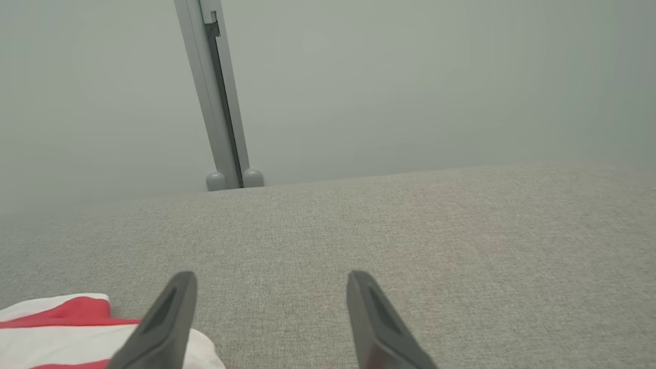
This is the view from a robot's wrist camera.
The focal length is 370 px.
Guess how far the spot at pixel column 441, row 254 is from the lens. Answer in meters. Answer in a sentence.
The camera depth at the spot at pixel column 441, row 254 is 0.277 m.
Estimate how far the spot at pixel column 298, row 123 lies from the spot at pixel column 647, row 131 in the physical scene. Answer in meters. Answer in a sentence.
The spot at pixel column 647, row 131 and the spot at pixel column 298, row 123 are 0.600 m apart.
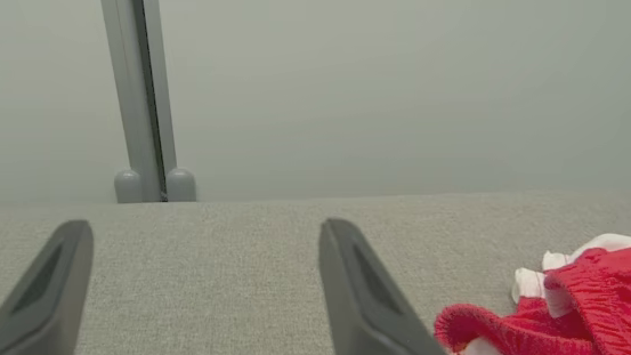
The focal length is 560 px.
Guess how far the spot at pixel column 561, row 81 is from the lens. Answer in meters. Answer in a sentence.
The camera depth at the spot at pixel column 561, row 81 is 0.737 m.
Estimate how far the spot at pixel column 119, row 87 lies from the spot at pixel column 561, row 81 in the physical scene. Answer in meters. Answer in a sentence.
The spot at pixel column 561, row 81 and the spot at pixel column 119, row 87 are 0.538 m apart.
